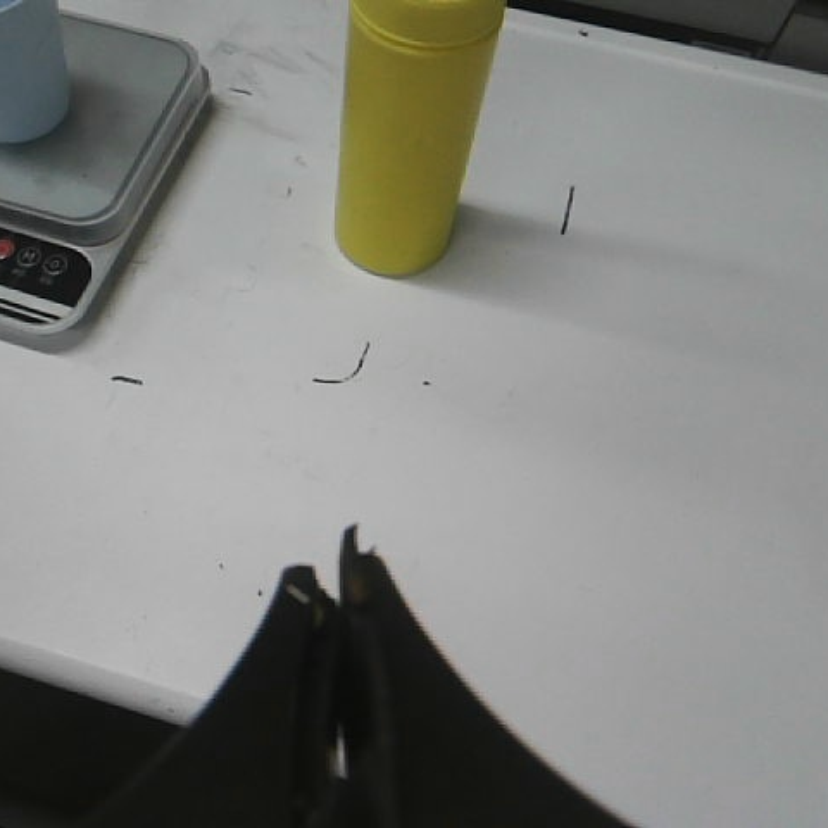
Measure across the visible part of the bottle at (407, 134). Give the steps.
Real span: about 5.9 cm
Endpoints: (342, 130), (471, 139)
Apparent span = sqrt((471 - 342)^2 + (139 - 130)^2) = 129 px
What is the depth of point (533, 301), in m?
0.46
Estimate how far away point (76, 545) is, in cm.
37.6
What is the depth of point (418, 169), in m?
0.39
